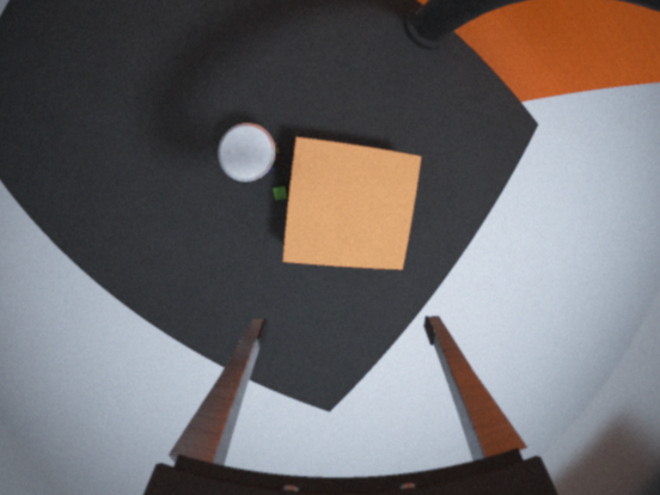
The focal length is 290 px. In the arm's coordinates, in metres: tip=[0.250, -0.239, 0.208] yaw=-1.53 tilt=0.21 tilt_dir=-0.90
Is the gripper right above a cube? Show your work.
Cube: pixel (280, 193)
Going straight down, the gripper lands at: (312, 225)
Error right in the image ≈ -0.043 m
Error up in the image ≈ 0.039 m
Image right, in the arm's axes = (cos(yaw), sin(yaw)) = (cos(-1.53), sin(-1.53)) = (0.041, -0.999)
Image up, in the arm's axes = (-sin(yaw), cos(yaw)) = (0.999, 0.041)
Move = error right × image right + error up × image up = -0.043 × (0.041, -0.999) + 0.039 × (0.999, 0.041) = (0.037, 0.045) m
Target = tip + move = (0.250, -0.239) + (0.037, 0.045) = (0.287, -0.194) m
Length of the move = √(0.037² + 0.045²) = 0.058 m
Lined up (within 0.02 m)? 0.058 ≥ 0.02, so no
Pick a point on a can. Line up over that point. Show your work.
Can: pixel (248, 152)
Going straight down, the gripper lands at: (312, 225)
Error right in the image ≈ -0.079 m
Error up in the image ≈ 0.101 m
Image right, in the arm's axes = (cos(yaw), sin(yaw)) = (cos(-1.53), sin(-1.53)) = (0.041, -0.999)
Image up, in the arm's axes = (-sin(yaw), cos(yaw)) = (0.999, 0.041)
Move = error right × image right + error up × image up = -0.079 × (0.041, -0.999) + 0.101 × (0.999, 0.041) = (0.098, 0.083) m
Target = tip + move = (0.250, -0.239) + (0.098, 0.083) = (0.348, -0.156) m
Length of the move = √(0.098² + 0.083²) = 0.128 m
Lined up before the move (within 0.02 m)? 0.128 ≥ 0.02, so no
